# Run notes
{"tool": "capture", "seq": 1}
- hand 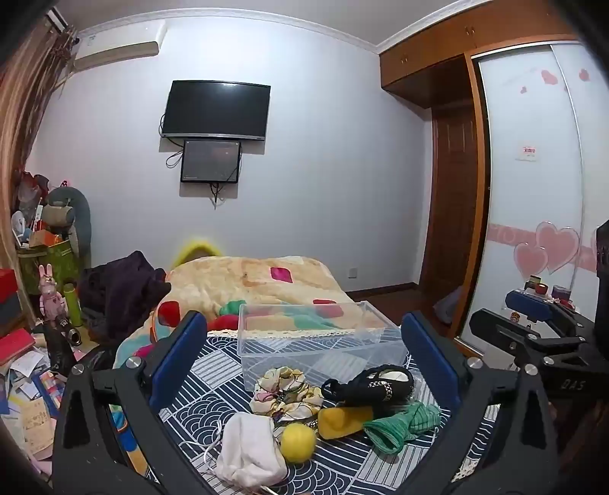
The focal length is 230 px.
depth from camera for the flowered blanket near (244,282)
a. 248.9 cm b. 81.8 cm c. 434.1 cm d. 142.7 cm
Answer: b. 81.8 cm
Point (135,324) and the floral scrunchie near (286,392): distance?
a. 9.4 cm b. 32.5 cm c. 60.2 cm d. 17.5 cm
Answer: c. 60.2 cm
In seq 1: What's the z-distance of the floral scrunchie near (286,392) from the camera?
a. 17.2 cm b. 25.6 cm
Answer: b. 25.6 cm
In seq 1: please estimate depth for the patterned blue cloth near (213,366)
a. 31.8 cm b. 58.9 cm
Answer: a. 31.8 cm
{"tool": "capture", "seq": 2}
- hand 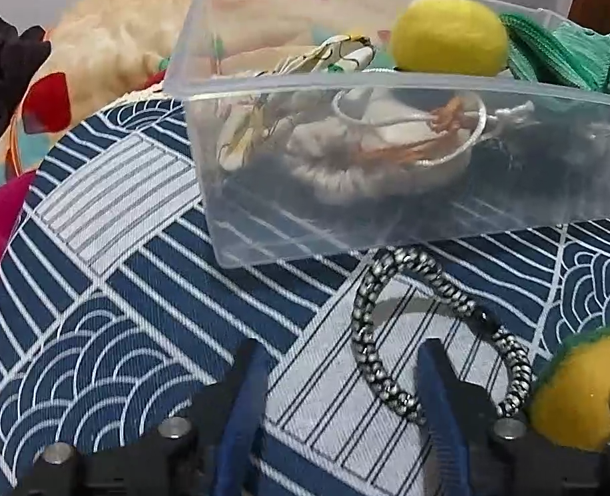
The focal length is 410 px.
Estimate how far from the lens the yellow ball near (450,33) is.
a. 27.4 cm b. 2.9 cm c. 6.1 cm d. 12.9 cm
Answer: d. 12.9 cm
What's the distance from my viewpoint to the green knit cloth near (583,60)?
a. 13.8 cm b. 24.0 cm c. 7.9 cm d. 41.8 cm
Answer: a. 13.8 cm
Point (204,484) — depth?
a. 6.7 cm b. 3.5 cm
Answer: a. 6.7 cm
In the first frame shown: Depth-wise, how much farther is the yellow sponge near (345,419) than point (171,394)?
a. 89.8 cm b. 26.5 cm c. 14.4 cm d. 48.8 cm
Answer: c. 14.4 cm
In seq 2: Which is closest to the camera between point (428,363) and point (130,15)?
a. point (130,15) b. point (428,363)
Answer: b. point (428,363)
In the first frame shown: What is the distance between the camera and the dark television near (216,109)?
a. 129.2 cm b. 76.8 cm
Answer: a. 129.2 cm
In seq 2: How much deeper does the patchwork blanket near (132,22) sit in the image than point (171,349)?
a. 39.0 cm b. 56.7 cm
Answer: a. 39.0 cm
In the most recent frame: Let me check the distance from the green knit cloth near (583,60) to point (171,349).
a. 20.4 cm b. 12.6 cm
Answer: a. 20.4 cm
